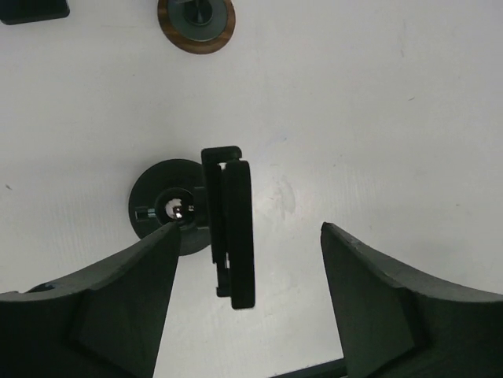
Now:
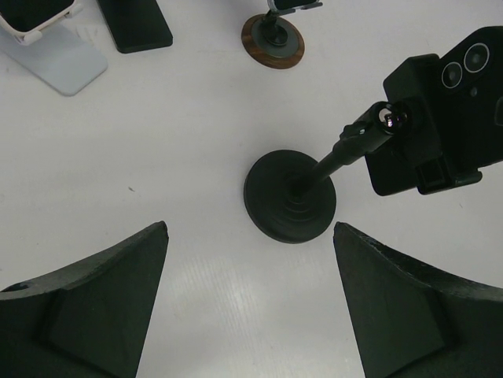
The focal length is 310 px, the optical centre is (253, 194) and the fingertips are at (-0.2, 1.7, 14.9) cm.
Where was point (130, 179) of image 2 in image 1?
[7, 177]
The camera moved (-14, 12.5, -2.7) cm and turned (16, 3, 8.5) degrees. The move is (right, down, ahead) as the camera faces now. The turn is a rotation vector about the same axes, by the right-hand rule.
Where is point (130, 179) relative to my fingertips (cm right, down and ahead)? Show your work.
Same point in image 1: (7, 177)
Lens distortion: small
With the camera's turn undone = (7, 177) rotated by (-16, -3, -8.5) degrees = (-25, 308)
Shift in x = -25 − 130 = -155 px
Pixels from centre = -25 − 253 = -278 px
Depth = (focal length × move right − pixels from centre × move ahead) / shift = (310 × (-14) − (-278) × (-2.7)) / (-155) = (-4340 − 750.6) / (-155) = -5090.6 / (-155) = 32.8 cm
Right of the camera ≈ -13.2 cm
Down from the camera ≈ -1.6 cm
Offset = (right, down, depth) − fingertips = (-13.2, -1.6, 32.8) − (-0.2, 1.7, 14.9) = (-13.0, -3.3, 17.9) cm
Between the fingers? no
